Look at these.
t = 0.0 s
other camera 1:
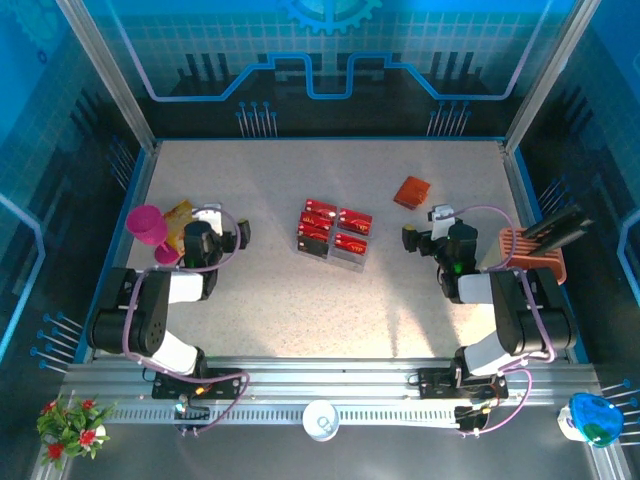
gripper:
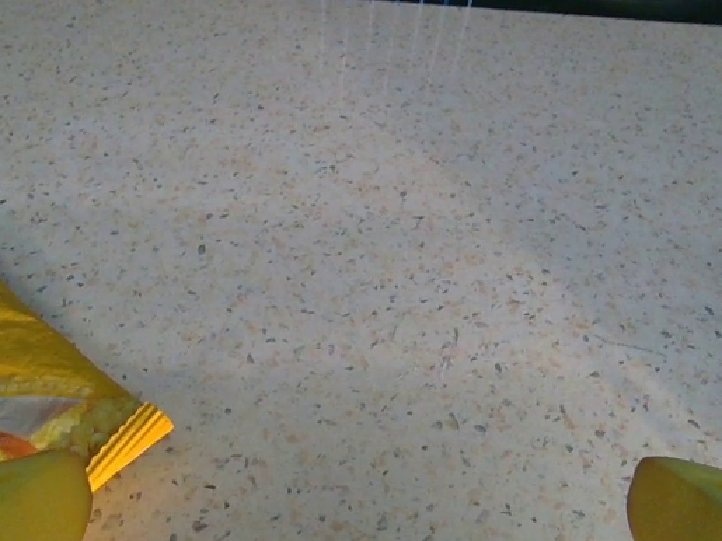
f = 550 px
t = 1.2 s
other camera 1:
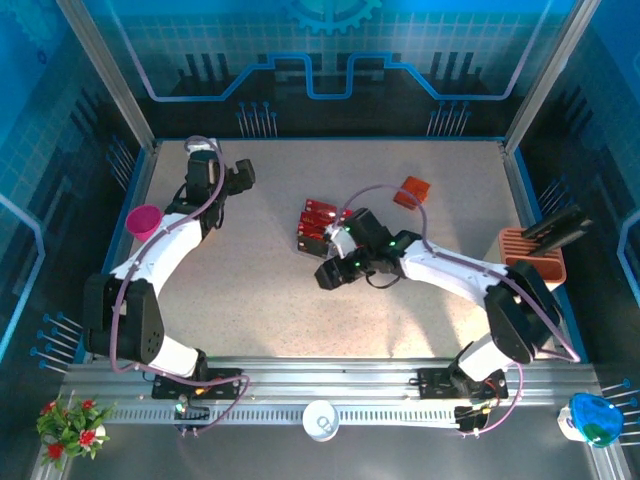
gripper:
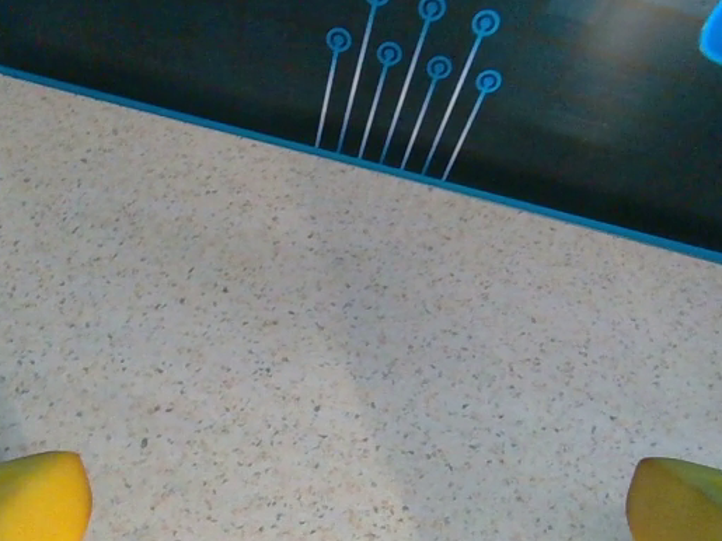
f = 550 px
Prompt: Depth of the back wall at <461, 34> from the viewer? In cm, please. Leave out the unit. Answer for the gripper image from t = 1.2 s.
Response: 37.5

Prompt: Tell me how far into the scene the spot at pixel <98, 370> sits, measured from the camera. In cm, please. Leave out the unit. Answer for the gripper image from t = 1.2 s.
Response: 30.0

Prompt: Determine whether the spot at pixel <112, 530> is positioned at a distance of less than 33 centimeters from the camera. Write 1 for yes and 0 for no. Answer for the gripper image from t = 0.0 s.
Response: 1

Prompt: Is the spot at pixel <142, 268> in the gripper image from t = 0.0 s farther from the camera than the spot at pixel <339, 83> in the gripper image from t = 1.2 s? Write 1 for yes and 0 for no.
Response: 0

